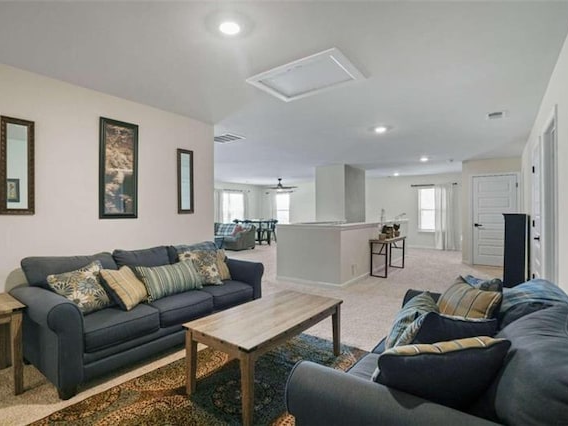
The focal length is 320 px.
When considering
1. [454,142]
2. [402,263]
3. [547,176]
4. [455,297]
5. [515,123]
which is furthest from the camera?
[402,263]

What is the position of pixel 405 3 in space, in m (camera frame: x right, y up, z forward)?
(0.65, 1.13, 1.76)

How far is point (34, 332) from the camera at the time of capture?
7.15 ft

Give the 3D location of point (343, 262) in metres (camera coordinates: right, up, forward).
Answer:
(0.92, -0.77, 5.06)

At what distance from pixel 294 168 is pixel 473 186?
158 inches

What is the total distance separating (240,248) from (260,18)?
829 centimetres

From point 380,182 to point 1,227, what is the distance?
1028 cm

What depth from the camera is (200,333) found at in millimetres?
1981

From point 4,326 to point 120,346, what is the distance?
100cm

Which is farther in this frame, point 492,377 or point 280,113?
point 280,113

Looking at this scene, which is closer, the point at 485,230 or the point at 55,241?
the point at 55,241

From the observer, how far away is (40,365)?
2114mm

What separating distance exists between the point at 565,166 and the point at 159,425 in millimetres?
3012

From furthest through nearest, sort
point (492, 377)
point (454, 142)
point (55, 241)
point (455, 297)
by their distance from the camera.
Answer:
point (454, 142) → point (55, 241) → point (455, 297) → point (492, 377)

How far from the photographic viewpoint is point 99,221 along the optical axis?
9.87ft

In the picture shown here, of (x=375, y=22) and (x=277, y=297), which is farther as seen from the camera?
(x=277, y=297)

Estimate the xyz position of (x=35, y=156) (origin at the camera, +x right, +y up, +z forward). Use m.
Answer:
(-2.06, 0.47, 2.57)

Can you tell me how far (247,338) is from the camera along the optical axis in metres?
1.89

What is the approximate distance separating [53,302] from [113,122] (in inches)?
73.0

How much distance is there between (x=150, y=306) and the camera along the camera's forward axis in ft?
8.33

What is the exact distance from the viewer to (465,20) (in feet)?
6.38

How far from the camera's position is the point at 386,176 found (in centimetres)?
1064

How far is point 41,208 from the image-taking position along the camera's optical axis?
2603 millimetres
